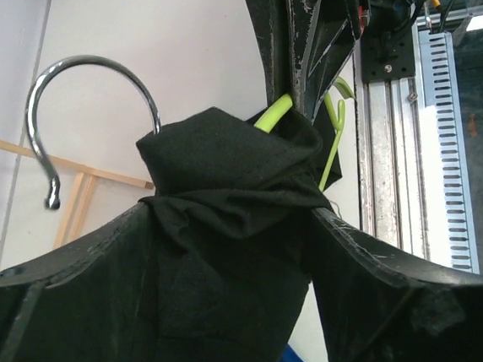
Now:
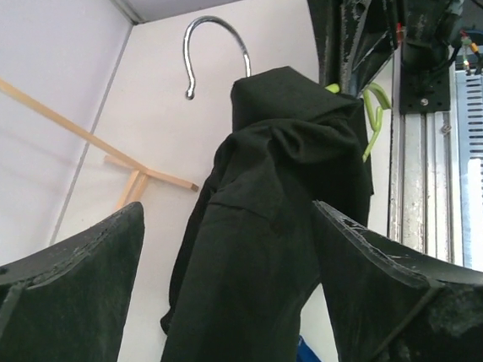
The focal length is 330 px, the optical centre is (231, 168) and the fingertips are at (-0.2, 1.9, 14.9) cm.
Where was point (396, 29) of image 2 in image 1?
[357, 15]
